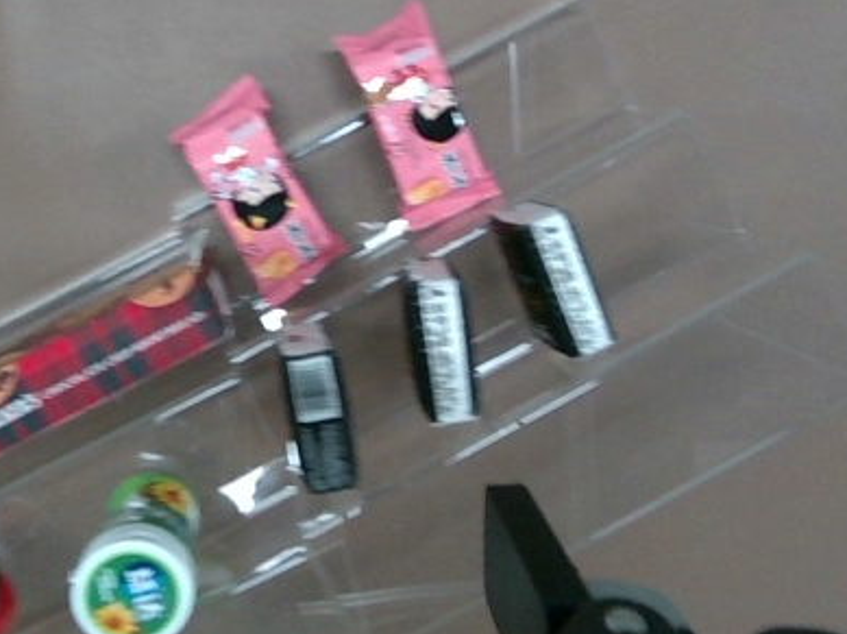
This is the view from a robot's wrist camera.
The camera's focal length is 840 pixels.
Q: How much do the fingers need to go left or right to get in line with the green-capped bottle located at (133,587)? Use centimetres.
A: Should be 6.8cm left.
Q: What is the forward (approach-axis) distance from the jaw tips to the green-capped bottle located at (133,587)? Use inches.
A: The green-capped bottle located at (133,587): 8.3in.
